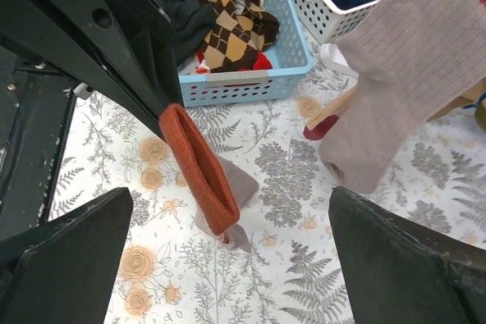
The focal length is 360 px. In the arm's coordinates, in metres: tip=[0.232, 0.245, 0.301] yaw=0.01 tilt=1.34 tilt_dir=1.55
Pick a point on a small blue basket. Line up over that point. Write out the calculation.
Small blue basket: at (245, 86)
Where the gripper would land: (224, 204)
Error right in the image ≈ 0.054 m
Error up in the image ≈ 0.239 m
Image right, in the arm's axes = (cos(yaw), sin(yaw)) = (cos(0.01), sin(0.01)) = (1.000, 0.010)
Image up, in the arm's axes = (-sin(yaw), cos(yaw)) = (-0.010, 1.000)
Move = error right × image right + error up × image up = 0.054 × (1.000, 0.010) + 0.239 × (-0.010, 1.000) = (0.052, 0.240) m
Target = tip + move = (0.232, 0.245) + (0.052, 0.240) = (0.284, 0.485) m
Length of the move = √(0.052² + 0.240²) = 0.246 m
Lined up before moving (within 0.02 m)? 0.246 ≥ 0.02, so no
